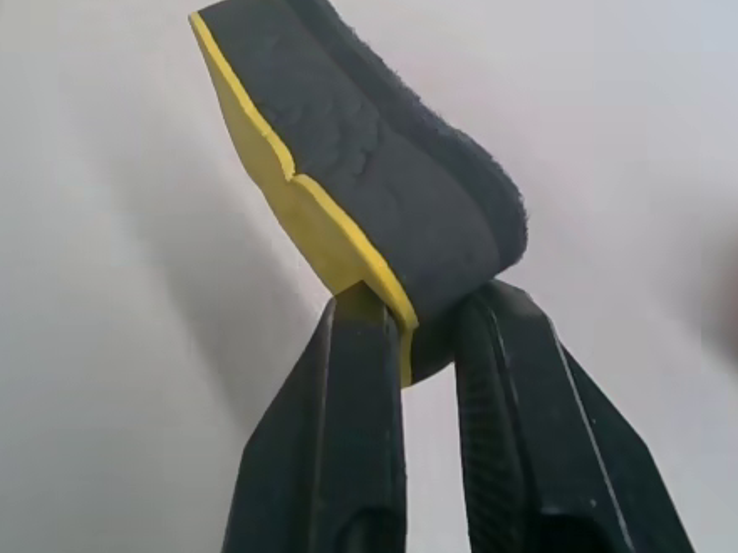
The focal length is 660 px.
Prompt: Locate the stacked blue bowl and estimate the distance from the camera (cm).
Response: Not in the image

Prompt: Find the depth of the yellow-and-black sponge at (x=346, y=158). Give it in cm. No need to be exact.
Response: 10cm

